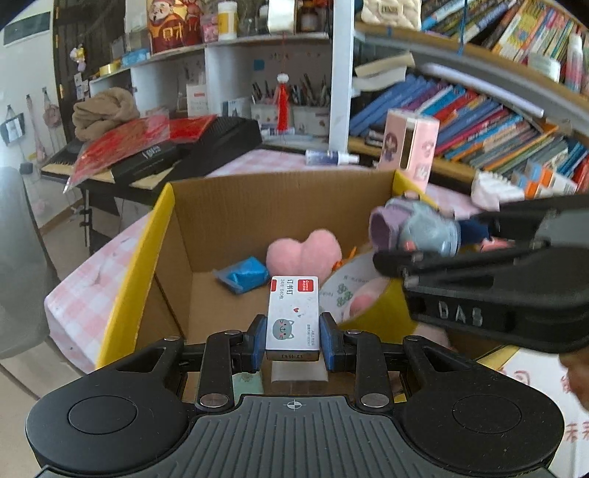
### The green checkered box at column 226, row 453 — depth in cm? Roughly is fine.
not found

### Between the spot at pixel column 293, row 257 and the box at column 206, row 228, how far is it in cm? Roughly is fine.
9

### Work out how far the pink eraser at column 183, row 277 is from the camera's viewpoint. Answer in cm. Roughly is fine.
not in this picture

